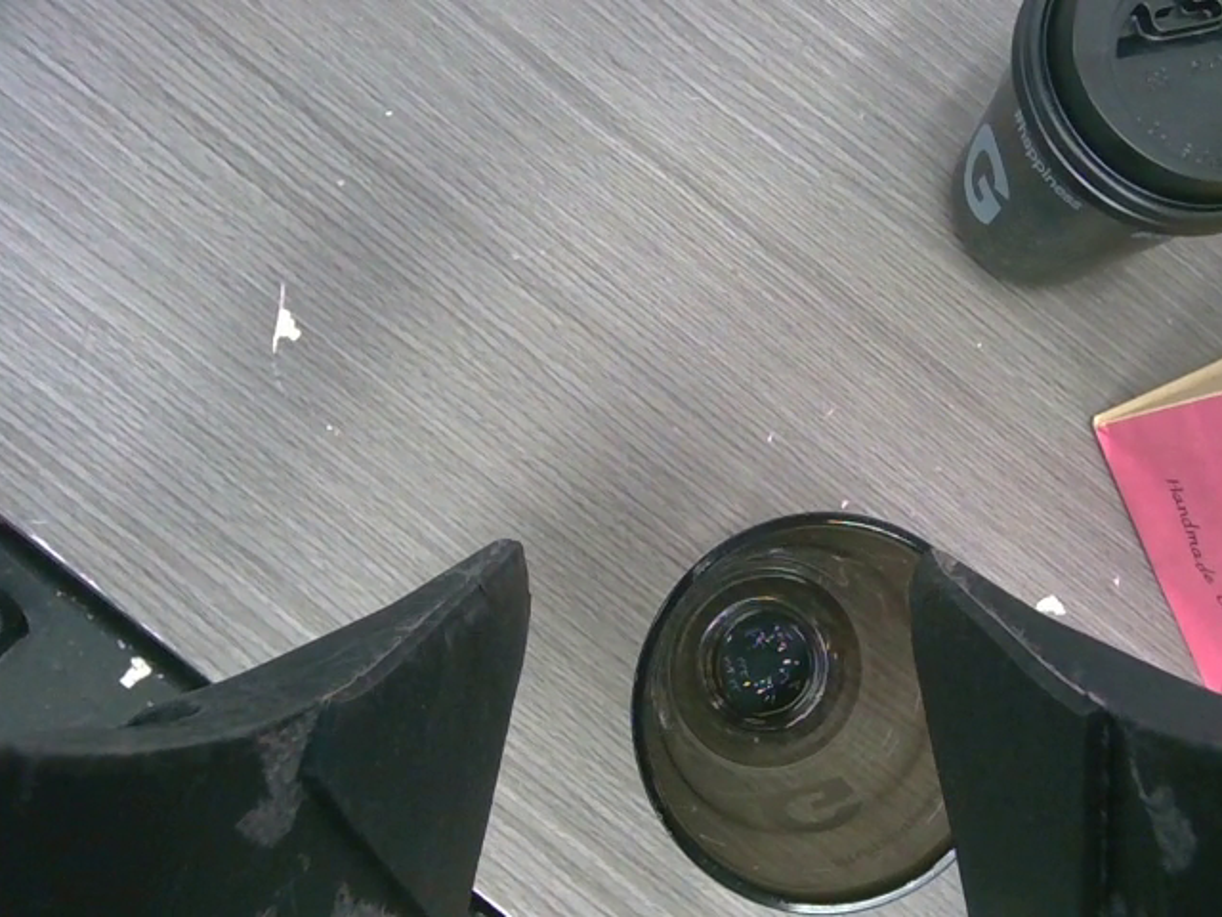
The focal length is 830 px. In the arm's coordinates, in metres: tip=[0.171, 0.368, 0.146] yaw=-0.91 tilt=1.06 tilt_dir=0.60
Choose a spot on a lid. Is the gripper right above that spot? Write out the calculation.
Lid: pixel (1200, 81)
Spot straight below the gripper: (680, 592)
Error right in the picture ≈ 0.128 m
Error up in the picture ≈ 0.127 m
Picture right, in the arm's axes = (cos(yaw), sin(yaw)) = (cos(-0.91), sin(-0.91)) = (0.614, -0.790)
Picture up, in the arm's axes = (-sin(yaw), cos(yaw)) = (0.790, 0.614)
Move = error right × picture right + error up × picture up = 0.128 × (0.614, -0.790) + 0.127 × (0.790, 0.614) = (0.179, -0.023) m
Goal = tip + move = (0.171, 0.368) + (0.179, -0.023) = (0.350, 0.345) m
Length of the move = √(0.179² + (-0.023)²) = 0.180 m
Lined up (within 0.02 m)? 0.180 ≥ 0.02, so no
